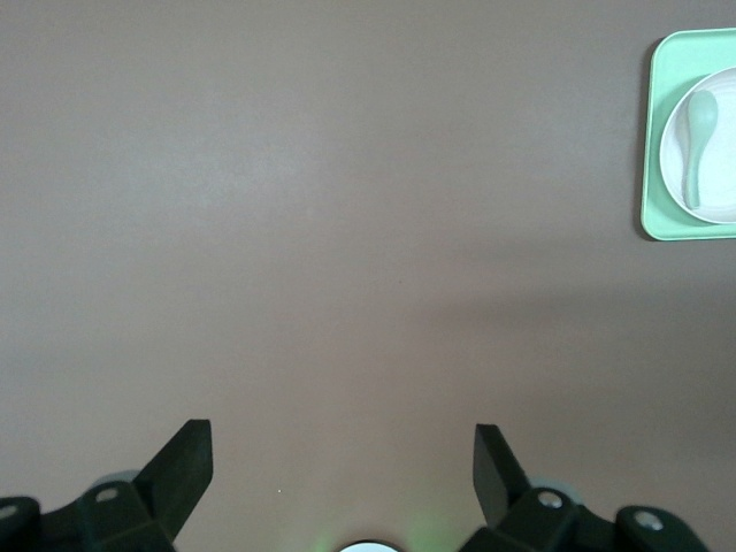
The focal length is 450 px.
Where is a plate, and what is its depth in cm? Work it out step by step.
Position in the image: (717, 181)
Edges: (697, 83), (697, 217)
Size in pixels = 217 - 83 = 134 px
True size: about 17.5 cm
Distance = focal length * true size / size in pixels = 450 * 17.5 / 134 = 58.8 cm
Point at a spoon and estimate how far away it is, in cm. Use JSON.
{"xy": [702, 106], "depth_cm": 57.6}
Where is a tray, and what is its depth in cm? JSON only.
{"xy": [688, 56], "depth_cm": 57.2}
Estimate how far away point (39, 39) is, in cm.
58.5
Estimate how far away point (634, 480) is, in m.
0.674
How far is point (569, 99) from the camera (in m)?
0.589
